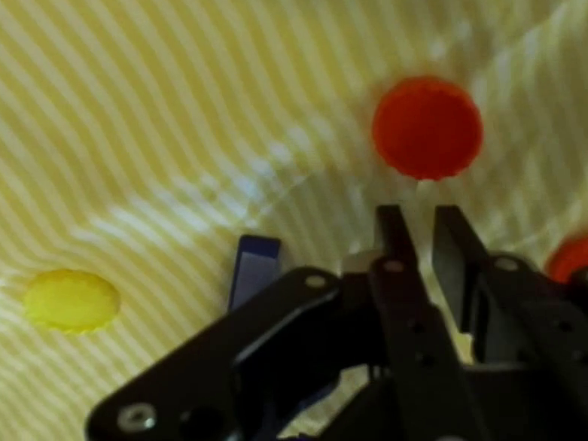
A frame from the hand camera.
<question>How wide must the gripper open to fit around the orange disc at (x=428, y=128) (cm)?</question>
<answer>3.2 cm</answer>
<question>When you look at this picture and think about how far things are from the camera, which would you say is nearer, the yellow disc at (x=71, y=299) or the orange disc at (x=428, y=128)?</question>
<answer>the orange disc</answer>
